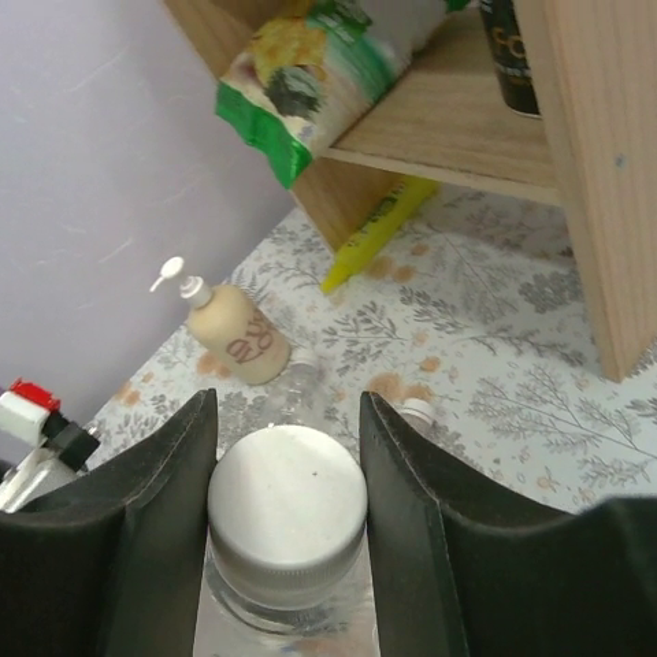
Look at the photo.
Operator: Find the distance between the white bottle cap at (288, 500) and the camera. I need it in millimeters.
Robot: Somewhere near 121 mm.
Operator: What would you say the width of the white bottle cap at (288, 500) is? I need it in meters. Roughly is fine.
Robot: Roughly 0.03 m.
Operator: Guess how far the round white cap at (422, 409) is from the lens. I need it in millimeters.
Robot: Roughly 481 mm from the viewpoint.
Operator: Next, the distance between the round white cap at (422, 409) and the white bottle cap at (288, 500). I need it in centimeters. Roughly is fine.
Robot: Approximately 38 cm.
